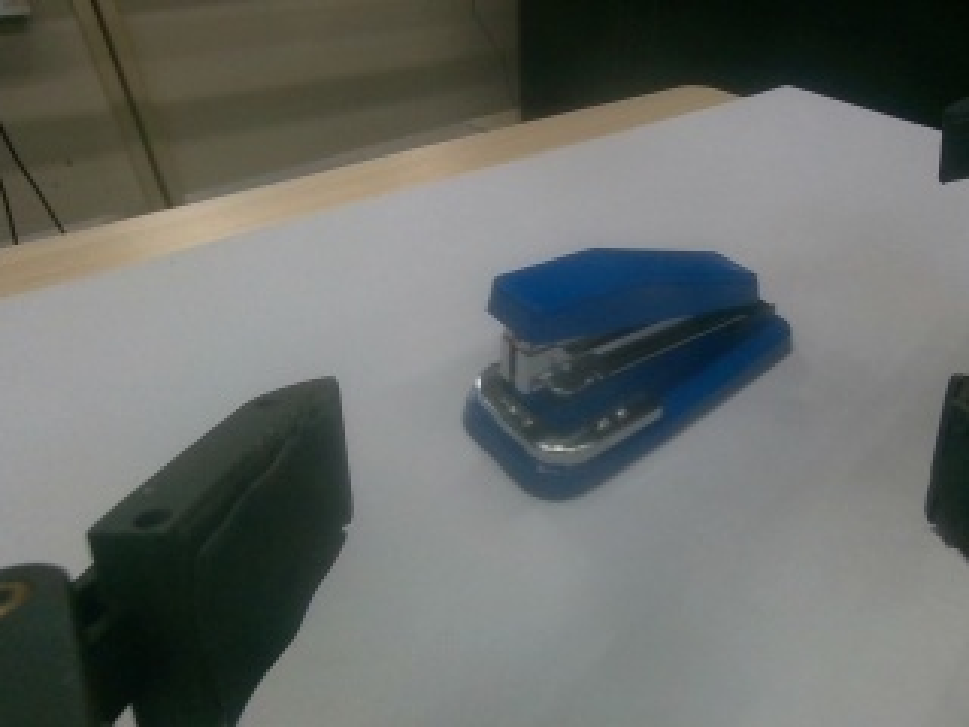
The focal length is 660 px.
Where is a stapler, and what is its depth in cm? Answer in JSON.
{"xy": [643, 331], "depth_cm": 22.8}
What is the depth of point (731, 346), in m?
0.253
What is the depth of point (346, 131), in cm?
149.9
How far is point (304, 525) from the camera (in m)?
0.078
